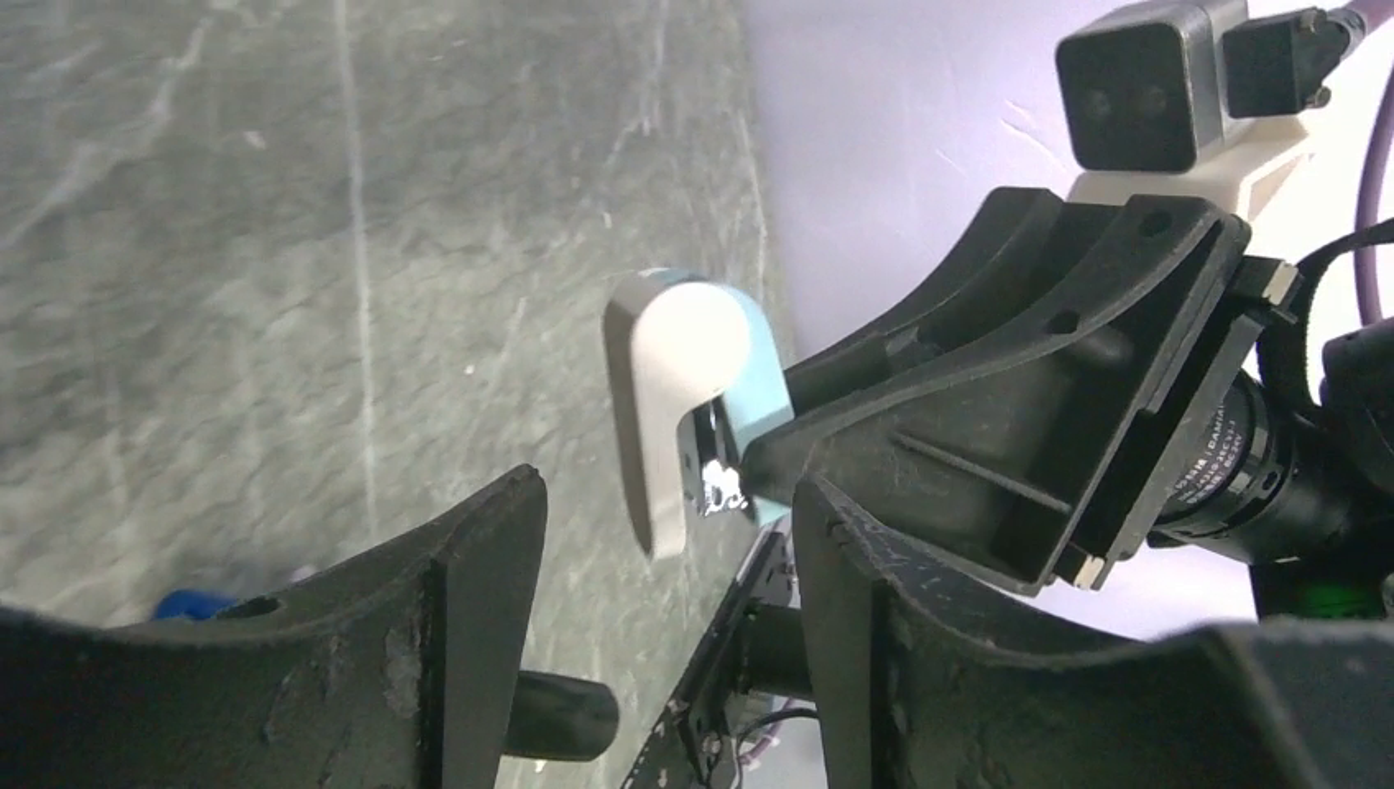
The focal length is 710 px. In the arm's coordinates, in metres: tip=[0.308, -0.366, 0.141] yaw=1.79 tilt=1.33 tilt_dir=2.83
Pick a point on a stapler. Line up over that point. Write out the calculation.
Stapler: at (699, 390)
Where the gripper would land: (658, 482)
Error right in the image ≈ -0.002 m
Error up in the image ≈ 0.019 m
Image right, in the arm's axes = (cos(yaw), sin(yaw)) = (cos(1.79), sin(1.79)) = (-0.217, 0.976)
Image up, in the arm's axes = (-sin(yaw), cos(yaw)) = (-0.976, -0.217)
Move = error right * image right + error up * image up = -0.002 * (-0.217, 0.976) + 0.019 * (-0.976, -0.217) = (-0.018, -0.006) m
Goal = tip + move = (0.308, -0.366) + (-0.018, -0.006) = (0.290, -0.372) m
Distance to move = sqrt((-0.018)^2 + (-0.006)^2) = 0.019 m
Lined up before moving (within 0.02 m)? 0.019 < 0.02, so yes
